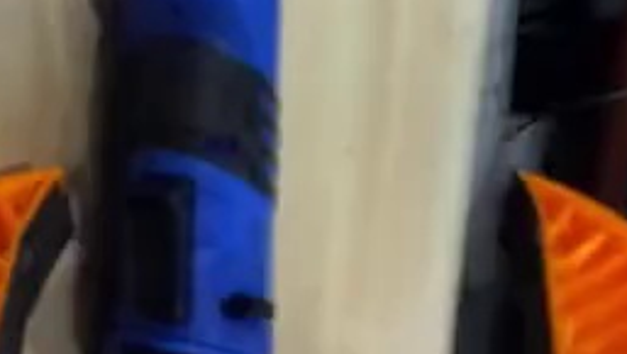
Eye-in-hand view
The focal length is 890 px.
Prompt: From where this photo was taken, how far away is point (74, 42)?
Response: About 8.2in.

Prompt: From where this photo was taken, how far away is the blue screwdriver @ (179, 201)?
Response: About 7.9in.

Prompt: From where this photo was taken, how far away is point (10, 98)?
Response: About 7.7in.

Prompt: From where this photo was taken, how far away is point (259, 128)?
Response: About 8.5in.

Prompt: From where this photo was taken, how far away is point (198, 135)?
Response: About 8.0in.

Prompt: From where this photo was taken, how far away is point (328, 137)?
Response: About 12.6in.

